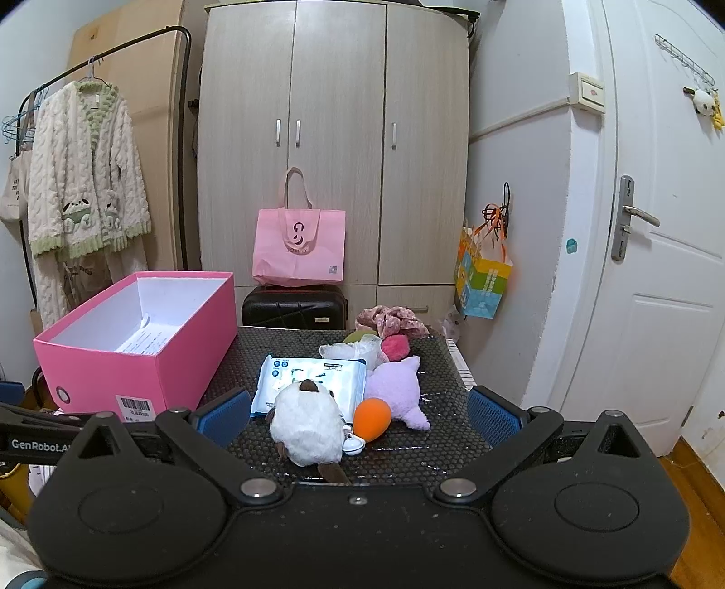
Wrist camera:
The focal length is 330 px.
1. Depth reading at the white plush at [308, 423] in cm?
Around 29.6 centimeters
2. Depth reading at the orange sponge at [371, 419] in cm?
Around 34.5 centimeters
3. Depth reading at the open pink box at [135, 363] in cm?
Around 27.8 centimeters
4. Depth reading at the pink tote bag at [299, 248] in cm?
Around 114.5 centimeters
5. Depth reading at the wardrobe at [335, 136] in cm?
Around 112.3 centimeters
6. Depth reading at the black suitcase at [294, 307] in cm?
Around 111.5 centimeters
7. What's the depth of the purple plush at [396, 388] in this frame in cm?
Around 38.9 centimeters
